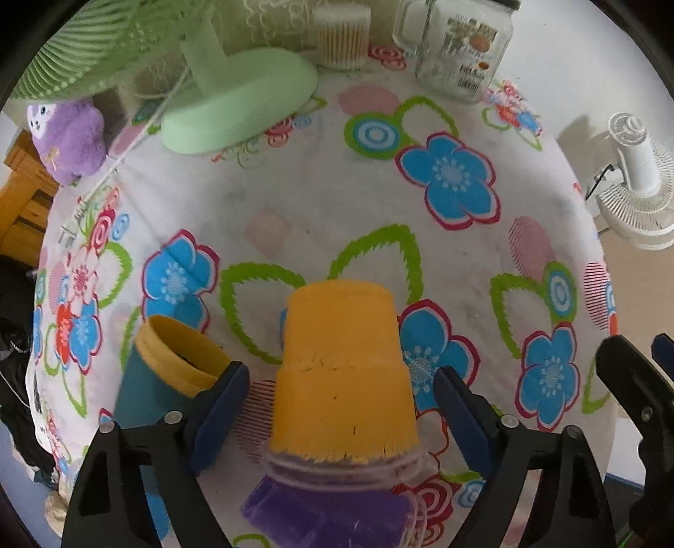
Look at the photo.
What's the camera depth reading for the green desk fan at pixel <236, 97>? 0.172 m
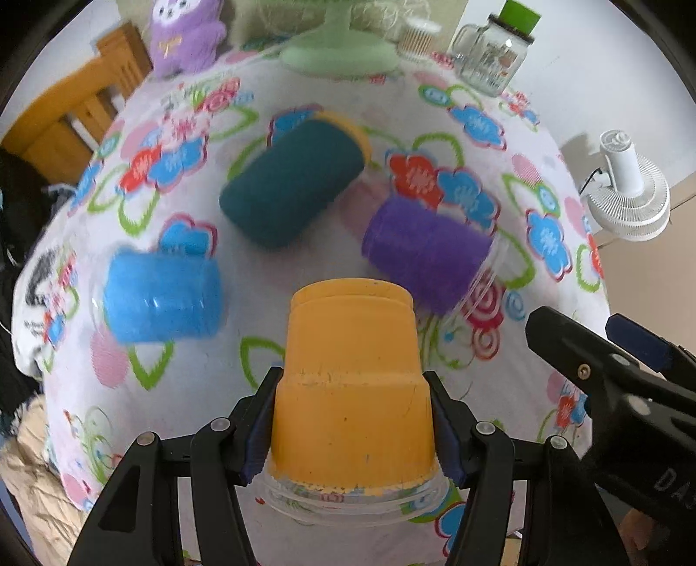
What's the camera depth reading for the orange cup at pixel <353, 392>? 0.078 m
